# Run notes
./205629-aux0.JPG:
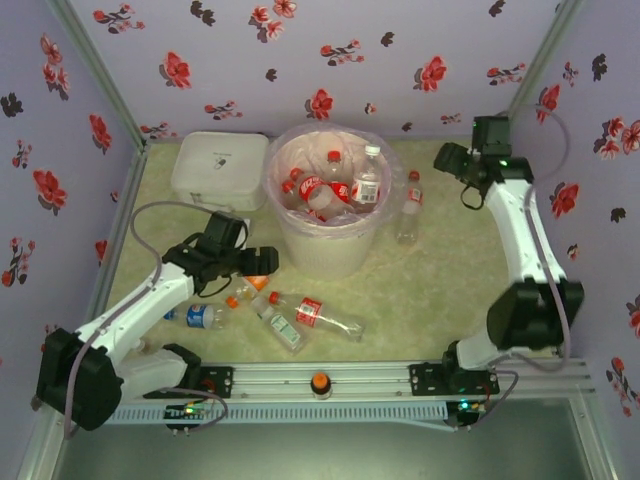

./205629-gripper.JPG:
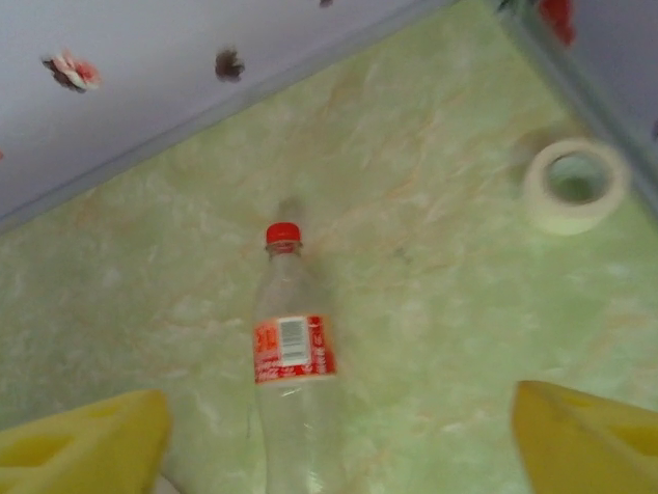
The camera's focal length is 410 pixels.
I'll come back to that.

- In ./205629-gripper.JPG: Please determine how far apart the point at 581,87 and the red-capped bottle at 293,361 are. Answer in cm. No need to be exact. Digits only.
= 37
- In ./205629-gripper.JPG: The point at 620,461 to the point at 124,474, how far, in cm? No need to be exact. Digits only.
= 9
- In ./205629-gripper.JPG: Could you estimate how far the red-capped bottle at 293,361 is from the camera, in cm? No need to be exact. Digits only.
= 28
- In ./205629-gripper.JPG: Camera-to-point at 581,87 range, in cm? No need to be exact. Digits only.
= 38
